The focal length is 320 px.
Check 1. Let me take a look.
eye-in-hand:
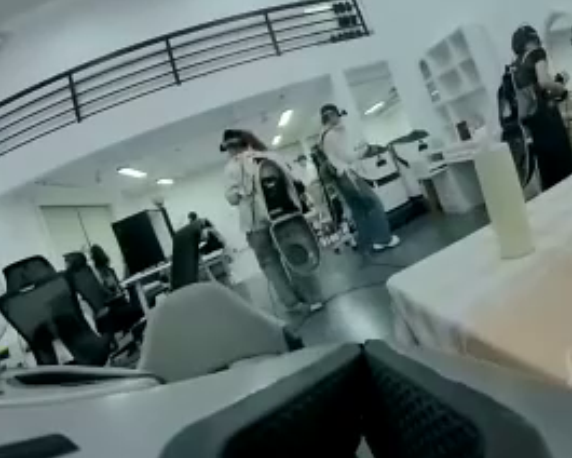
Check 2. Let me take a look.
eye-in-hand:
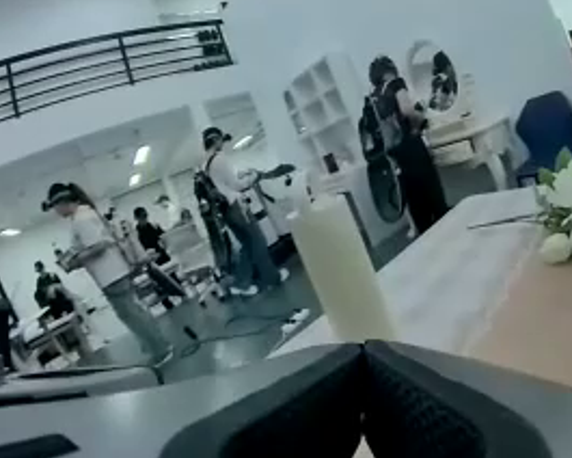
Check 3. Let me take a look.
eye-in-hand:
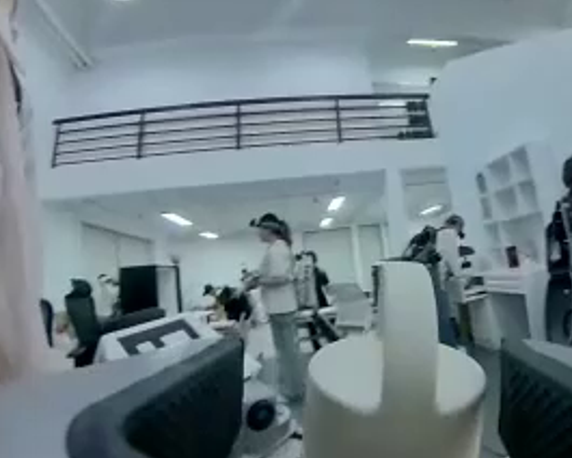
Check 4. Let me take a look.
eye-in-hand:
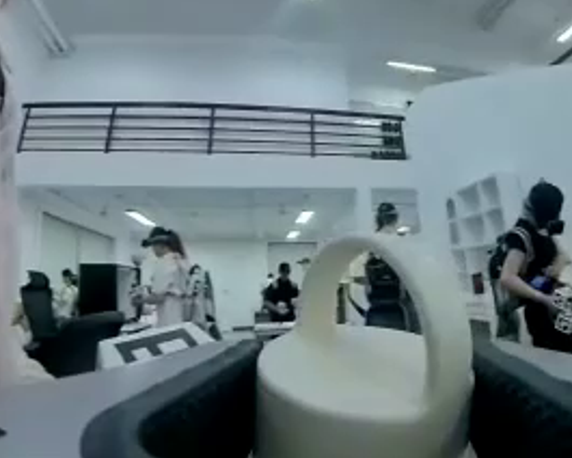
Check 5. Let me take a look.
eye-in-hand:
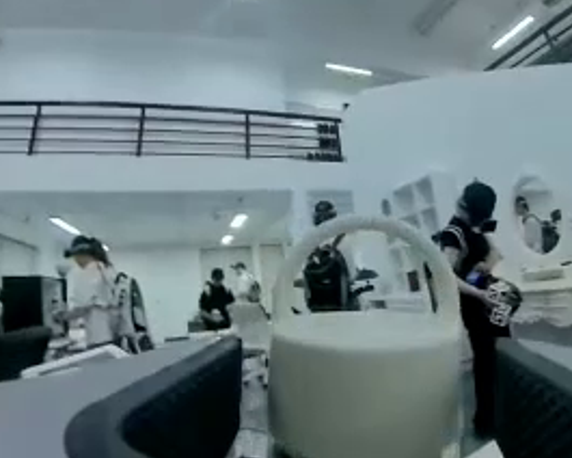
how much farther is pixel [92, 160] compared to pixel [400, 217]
0.73 m
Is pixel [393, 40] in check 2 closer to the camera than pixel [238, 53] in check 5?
yep
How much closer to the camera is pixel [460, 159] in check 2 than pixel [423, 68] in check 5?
4.37 m
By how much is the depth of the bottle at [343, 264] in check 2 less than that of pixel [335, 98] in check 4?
4.80 m
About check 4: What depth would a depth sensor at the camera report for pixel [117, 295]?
2.58 m
